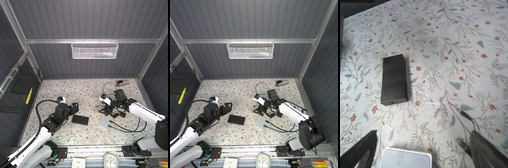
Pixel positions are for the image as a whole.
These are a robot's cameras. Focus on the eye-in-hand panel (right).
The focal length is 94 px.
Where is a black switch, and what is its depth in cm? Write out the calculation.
Pixel: (394, 79)
Edge pixels: (382, 80), (406, 78)
Apparent size = sqrt((406 - 382)**2 + (80 - 78)**2) = 24 px
Real size ~ 7.0 cm
Depth = focal length * real size / apparent size = 94 * 7.0 / 24 = 27.4 cm
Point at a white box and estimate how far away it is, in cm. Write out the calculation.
Pixel: (405, 157)
Edge pixels: (382, 157), (432, 157)
Apparent size = 432 - 382 = 50 px
Real size ~ 10.3 cm
Depth = focal length * real size / apparent size = 94 * 10.3 / 50 = 19.4 cm
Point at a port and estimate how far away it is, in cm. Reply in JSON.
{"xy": [392, 102], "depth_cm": 25.2}
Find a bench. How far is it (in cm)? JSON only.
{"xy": [439, 43], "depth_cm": 33.0}
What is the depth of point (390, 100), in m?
0.242
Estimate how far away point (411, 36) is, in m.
0.367
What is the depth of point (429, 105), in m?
0.248
